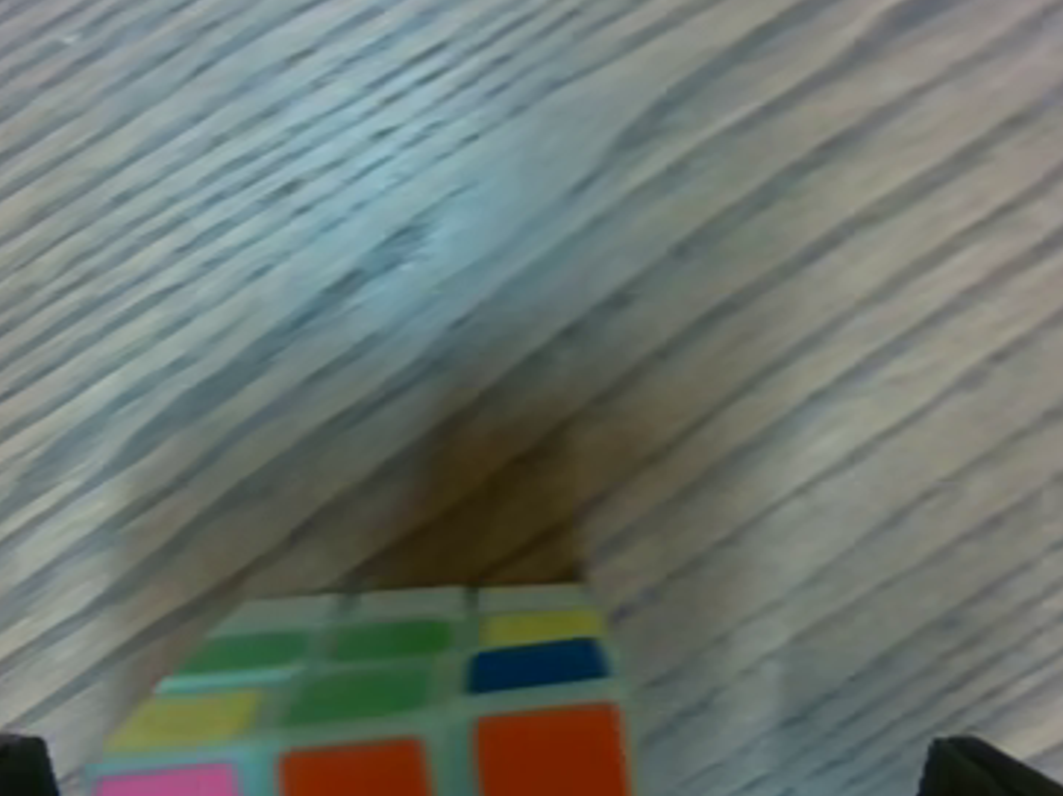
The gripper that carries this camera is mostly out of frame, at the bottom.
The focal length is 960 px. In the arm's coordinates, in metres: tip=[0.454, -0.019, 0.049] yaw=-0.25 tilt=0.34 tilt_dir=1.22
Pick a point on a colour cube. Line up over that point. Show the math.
Colour cube: pixel (365, 782)
Going straight down, the gripper lands at: (468, 792)
Gap right in the image ≈ -0.011 m
Gap up in the image ≈ 0.001 m
Image right, in the arm's axes = (cos(yaw), sin(yaw)) = (cos(-0.25), sin(-0.25)) = (0.969, -0.247)
Image up, in the arm's axes = (-sin(yaw), cos(yaw)) = (0.247, 0.969)
Move = gap right × image right + gap up × image up = -0.011 × (0.969, -0.247) + 0.001 × (0.247, 0.969) = (-0.010, 0.004) m
New position = tip + move = (0.454, -0.019) + (-0.010, 0.004) = (0.444, -0.015) m
Distance to move = √((-0.010)² + 0.004²) = 0.011 m
Already lined up (within 0.02 m)? 0.011 < 0.02, so yes
